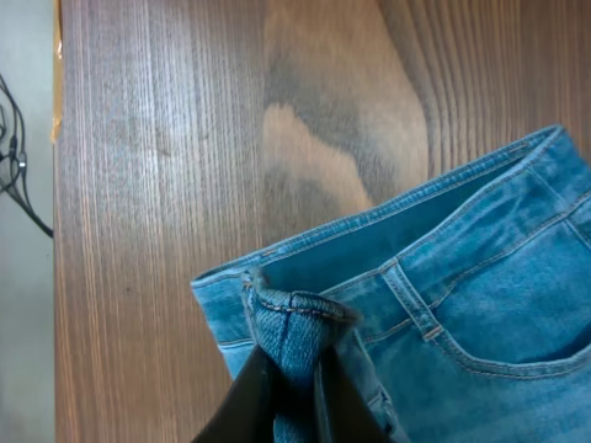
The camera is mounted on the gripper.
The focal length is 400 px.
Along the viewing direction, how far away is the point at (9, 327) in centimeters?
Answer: 126.0 centimetres
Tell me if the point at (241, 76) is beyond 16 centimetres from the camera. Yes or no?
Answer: yes
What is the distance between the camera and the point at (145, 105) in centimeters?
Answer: 26.4 centimetres
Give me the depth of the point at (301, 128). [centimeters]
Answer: 24.9 centimetres
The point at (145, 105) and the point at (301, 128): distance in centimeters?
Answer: 10.5 centimetres
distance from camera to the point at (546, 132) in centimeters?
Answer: 22.9 centimetres
